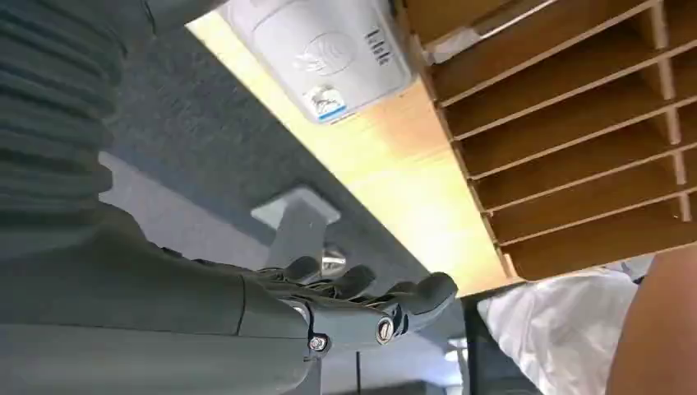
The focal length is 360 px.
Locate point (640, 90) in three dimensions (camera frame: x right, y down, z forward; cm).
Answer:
(15.3, -5.8, 18.5)

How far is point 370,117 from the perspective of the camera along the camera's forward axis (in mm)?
299

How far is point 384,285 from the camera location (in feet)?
7.943

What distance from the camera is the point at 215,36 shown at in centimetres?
23.9

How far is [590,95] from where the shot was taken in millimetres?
198

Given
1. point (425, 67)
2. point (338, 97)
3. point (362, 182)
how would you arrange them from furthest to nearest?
point (362, 182) > point (338, 97) > point (425, 67)

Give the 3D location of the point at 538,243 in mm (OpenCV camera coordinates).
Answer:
(129, 30, 240)

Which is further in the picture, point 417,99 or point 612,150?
point 417,99

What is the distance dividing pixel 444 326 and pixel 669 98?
10.949ft

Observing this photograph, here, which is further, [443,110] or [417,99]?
[417,99]

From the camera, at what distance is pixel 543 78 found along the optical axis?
19.1 centimetres

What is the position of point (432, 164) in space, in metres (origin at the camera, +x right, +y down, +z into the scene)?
(0.082, -0.034, 0.349)

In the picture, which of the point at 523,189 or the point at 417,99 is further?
the point at 417,99

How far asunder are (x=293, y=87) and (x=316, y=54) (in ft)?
0.094

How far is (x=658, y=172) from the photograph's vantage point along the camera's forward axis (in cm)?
20.2

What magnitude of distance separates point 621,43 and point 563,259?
0.128m

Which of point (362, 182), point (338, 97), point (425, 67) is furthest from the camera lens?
point (362, 182)

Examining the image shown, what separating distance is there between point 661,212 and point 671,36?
0.342 feet

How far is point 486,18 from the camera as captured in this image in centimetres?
17.0

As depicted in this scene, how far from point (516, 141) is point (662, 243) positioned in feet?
0.342

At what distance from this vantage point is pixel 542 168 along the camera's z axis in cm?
21.5

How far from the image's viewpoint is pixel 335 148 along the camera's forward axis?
0.325 metres
